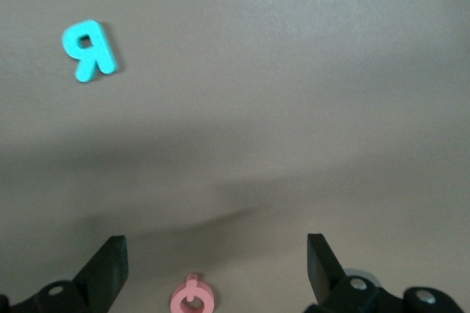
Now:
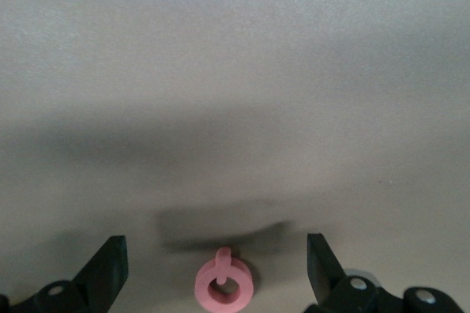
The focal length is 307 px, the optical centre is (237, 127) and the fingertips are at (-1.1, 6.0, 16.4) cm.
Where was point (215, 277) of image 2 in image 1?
[186, 296]
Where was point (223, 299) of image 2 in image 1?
[192, 312]
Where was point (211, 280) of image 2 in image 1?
[182, 298]
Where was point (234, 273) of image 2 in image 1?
[199, 292]
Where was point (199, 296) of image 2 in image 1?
[174, 311]
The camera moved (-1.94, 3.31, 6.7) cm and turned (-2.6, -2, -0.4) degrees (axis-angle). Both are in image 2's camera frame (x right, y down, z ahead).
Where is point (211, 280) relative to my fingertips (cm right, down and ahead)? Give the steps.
Match in image 1: (182, 298)
Lens distortion: small
With the camera's turn undone = (182, 298) rotated by (2.6, 2, 0.4) degrees = (193, 279)
Parallax in x = 193 − 211 = -18 px
Pixels from centre = 193 − 237 = -44 px
Depth = (focal length × move right − pixels from centre × move ahead) / parallax = (307 × (-1.94) − (-44) × 6.7) / (-18) = (-595.58 − (-294.8)) / (-18) = -300.78 / (-18) = 16.7 cm
Right of the camera = (x − centre x) × depth / focal length = (211 − 237) × 16.7 / 307 = -1.4 cm
Down from the camera = (y − centre y) × depth / focal length = (280 − 127) × 16.7 / 307 = 8.3 cm
Offset = (right, down, depth) − fingertips = (-1.4, 8.3, 16.7) − (-1.1, 6.0, 16.4) = (-0.3, 2.3, 0.3) cm
Between the fingers? no
